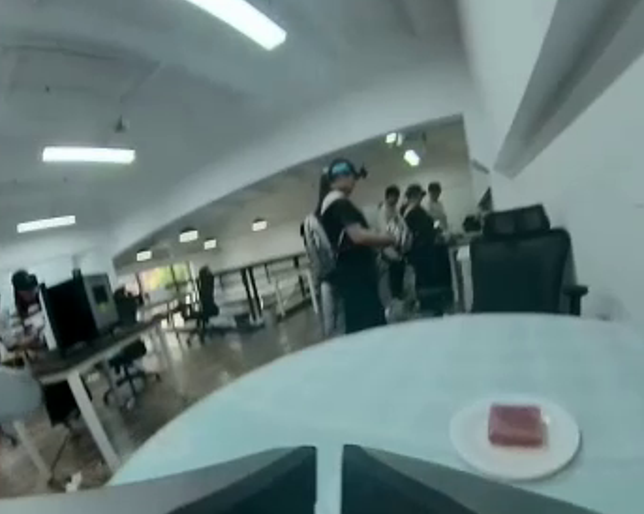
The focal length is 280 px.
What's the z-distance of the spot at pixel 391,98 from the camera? Somewhere near 299.9 cm.
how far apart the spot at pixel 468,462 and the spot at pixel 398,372 About 26.4 cm, straight-line.
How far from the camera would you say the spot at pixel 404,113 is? About 296.8 cm from the camera.
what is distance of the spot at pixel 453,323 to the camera The camera is 69.7 cm from the spot at pixel 453,323.
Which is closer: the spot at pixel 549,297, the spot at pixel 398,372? The spot at pixel 398,372 is the nearer one.
